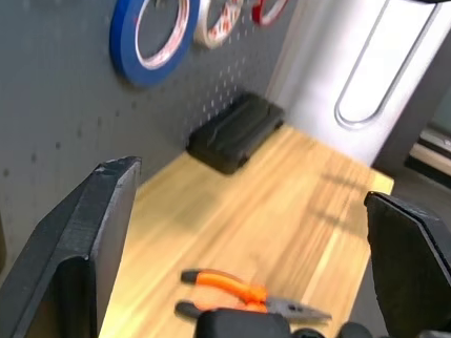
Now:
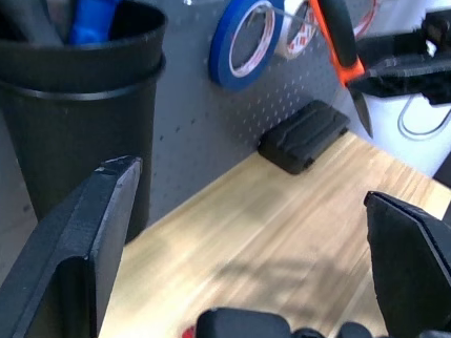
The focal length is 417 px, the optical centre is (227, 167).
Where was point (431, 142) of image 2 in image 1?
[368, 130]
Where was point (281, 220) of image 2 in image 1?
[216, 228]
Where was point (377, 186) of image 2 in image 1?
[319, 180]
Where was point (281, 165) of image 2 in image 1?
[213, 165]
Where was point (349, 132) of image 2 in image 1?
[285, 125]
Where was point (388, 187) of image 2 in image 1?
[329, 180]
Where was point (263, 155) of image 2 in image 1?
[193, 156]
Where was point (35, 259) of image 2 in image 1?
on the gripper
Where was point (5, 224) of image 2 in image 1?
out of view
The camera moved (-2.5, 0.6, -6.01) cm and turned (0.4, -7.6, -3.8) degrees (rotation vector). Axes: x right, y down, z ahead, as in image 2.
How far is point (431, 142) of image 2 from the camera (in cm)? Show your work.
In image 1: (368, 130)
Lens distortion: small
Without the rotation = (368, 130) rotated by (-0.4, 7.6, 3.8) degrees = (435, 143)
Parallax in x = 435 - 431 = 4 px, too small to triangulate
Estimated depth: about 106.7 cm
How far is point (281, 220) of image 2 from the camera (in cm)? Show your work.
In image 1: (216, 228)
Lens distortion: small
Without the rotation = (216, 228) rotated by (-0.4, 7.6, 3.8) degrees = (267, 232)
Parallax in x = 267 - 281 = -14 px
Pixels from centre = 267 - 227 = 40 px
Depth = (focal length * move right - pixels from centre * move ahead) / parallax = (417 * (-2.5) - 40 * (-6.01)) / (-14) = (-1042.5 - (-240.4)) / (-14) = -802.1 / (-14) = 57.3 cm
